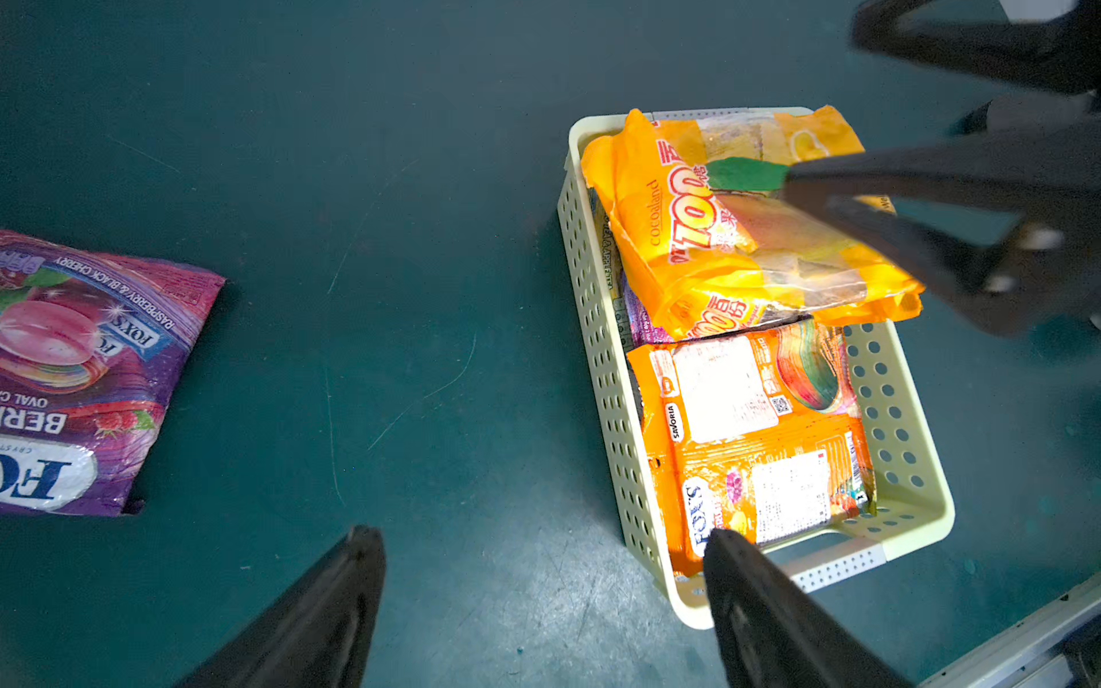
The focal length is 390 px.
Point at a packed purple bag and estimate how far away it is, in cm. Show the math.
Location: (101, 319)
Opposite edges: (105, 515), (112, 255)
Size in pixels = √((112 − 105)² + (515 − 255)²) = 260 px
Actual size ≈ 14.9 cm
Distance from the camera = focal length × actual size / size in pixels = 390 × 14.9 / 260 = 22.4 cm
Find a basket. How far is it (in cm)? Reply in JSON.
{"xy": [915, 517], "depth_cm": 26.1}
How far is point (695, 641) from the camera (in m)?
0.285
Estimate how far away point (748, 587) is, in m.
0.075
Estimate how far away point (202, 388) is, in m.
0.258
